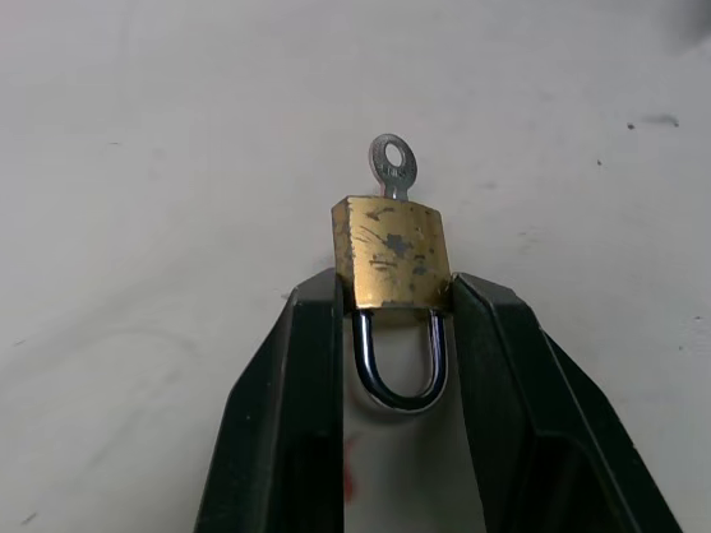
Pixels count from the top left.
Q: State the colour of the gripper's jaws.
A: Black
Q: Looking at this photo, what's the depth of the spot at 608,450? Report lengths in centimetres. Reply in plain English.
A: Approximately 6.1 centimeters.
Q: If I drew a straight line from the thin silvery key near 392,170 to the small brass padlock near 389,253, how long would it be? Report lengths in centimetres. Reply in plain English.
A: Roughly 2.4 centimeters in a straight line.
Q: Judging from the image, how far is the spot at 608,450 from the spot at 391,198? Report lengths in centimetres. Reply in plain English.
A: Looks like 6.0 centimeters.
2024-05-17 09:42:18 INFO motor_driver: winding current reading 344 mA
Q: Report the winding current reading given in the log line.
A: 344 mA
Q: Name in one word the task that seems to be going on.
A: Grasping
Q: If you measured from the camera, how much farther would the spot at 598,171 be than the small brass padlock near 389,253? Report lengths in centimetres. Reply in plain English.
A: Roughly 4.9 centimeters farther from the camera.
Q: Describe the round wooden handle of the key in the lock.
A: The key's handle is metal, not wooden
